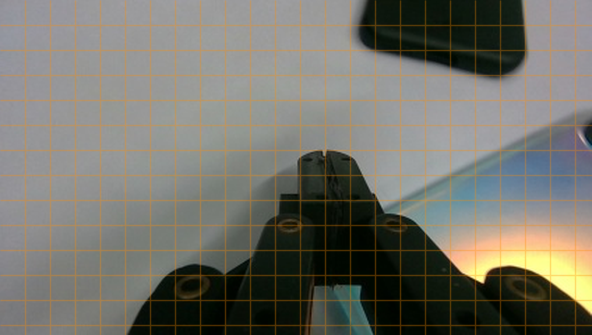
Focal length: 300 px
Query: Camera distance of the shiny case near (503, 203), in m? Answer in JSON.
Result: {"estimate_m": 0.114}
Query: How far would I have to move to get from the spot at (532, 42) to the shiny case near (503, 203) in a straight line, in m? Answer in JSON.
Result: {"estimate_m": 0.097}
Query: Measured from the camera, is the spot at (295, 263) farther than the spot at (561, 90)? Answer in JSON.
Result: {"estimate": false}
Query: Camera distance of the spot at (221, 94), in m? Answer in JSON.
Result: {"estimate_m": 0.133}
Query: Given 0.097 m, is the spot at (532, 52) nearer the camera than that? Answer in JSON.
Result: {"estimate": false}
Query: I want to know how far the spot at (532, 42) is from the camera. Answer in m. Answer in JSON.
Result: {"estimate_m": 0.154}
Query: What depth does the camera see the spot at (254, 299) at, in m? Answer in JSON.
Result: {"estimate_m": 0.052}
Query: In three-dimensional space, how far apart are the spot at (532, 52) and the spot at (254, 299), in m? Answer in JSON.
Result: {"estimate_m": 0.179}
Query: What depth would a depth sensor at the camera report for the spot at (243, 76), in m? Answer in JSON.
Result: {"estimate_m": 0.138}
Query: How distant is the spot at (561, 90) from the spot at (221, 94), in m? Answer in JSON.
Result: {"estimate_m": 0.157}
